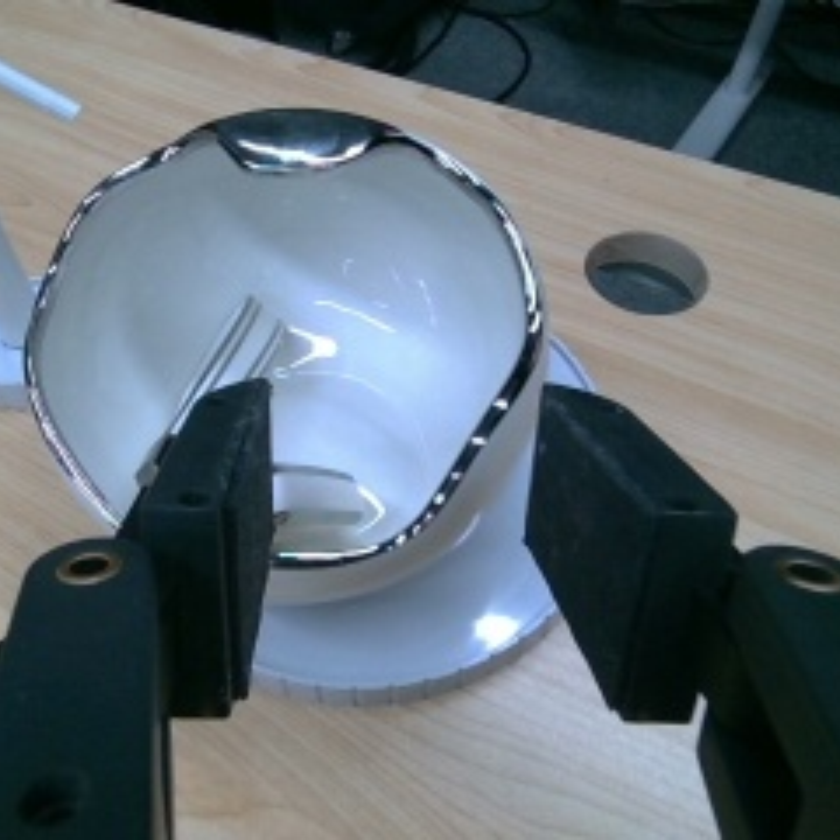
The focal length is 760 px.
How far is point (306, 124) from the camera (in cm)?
19.1
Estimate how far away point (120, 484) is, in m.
0.197
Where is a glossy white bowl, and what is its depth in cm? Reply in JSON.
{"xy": [299, 253], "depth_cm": 24.9}
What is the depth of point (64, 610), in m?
0.064
